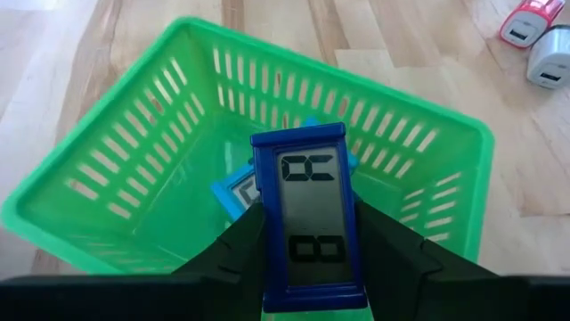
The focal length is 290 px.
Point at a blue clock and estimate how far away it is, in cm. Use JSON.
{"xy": [313, 276], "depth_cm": 9.0}
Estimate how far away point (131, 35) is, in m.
0.216
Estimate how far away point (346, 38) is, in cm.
22.9
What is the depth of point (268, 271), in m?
0.090
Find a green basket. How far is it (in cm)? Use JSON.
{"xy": [116, 206], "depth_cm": 13.6}
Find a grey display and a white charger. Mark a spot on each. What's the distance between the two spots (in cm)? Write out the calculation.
Grey display: at (309, 168), depth ≈ 9.5 cm
White charger: at (549, 61), depth ≈ 20.3 cm
Difference across the image ≈ 19.4 cm
Depth difference = 20.3 - 9.5 = 10.8 cm
Straight-line distance = sqrt(difference across the image^2 + depth difference^2) = sqrt(19.4^2 + 10.8^2) = 22.2 cm
